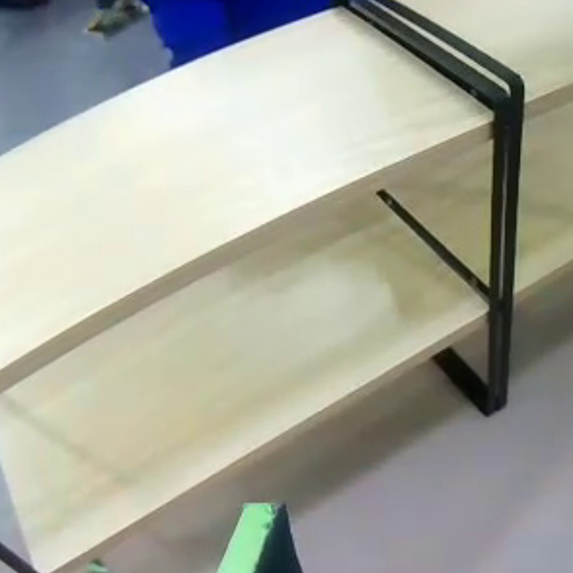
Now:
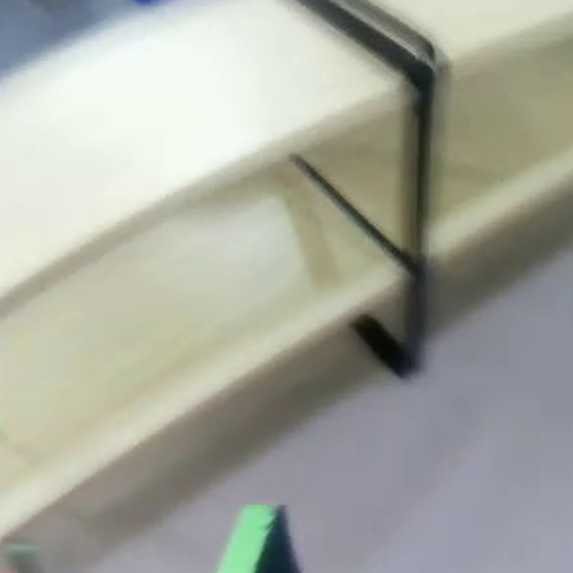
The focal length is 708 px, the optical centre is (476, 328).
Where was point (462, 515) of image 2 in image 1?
[542, 549]
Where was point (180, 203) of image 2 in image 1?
[274, 232]
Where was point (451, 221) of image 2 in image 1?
[535, 258]
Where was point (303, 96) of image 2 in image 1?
[393, 131]
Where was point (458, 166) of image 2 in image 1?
[542, 204]
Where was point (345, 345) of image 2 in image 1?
[430, 381]
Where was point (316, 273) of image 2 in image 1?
[403, 308]
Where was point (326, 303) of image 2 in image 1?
[411, 336]
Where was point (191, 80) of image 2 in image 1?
[283, 114]
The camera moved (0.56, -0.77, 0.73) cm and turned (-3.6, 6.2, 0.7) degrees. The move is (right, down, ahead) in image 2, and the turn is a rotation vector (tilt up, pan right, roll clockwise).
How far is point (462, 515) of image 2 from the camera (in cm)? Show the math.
Same point in image 1: (542, 549)
Lens distortion: too large to triangulate
Estimated depth ~ 60.4 cm
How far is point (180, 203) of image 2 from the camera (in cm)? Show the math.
Same point in image 1: (274, 232)
Lens distortion: too large to triangulate
Estimated depth ~ 34.2 cm
